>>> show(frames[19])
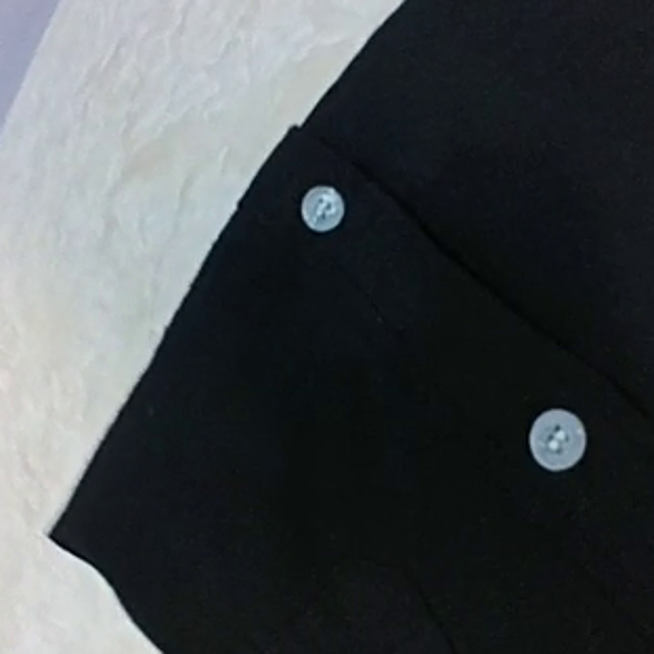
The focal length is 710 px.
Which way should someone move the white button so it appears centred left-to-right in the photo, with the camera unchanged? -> left
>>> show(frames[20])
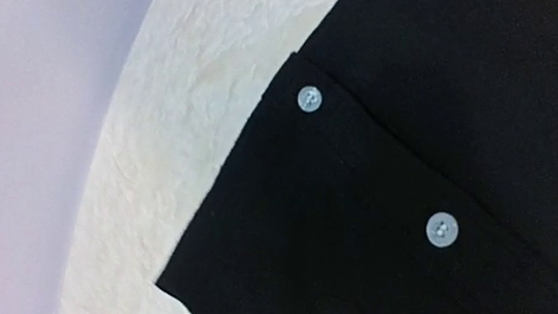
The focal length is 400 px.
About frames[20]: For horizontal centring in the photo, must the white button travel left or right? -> left
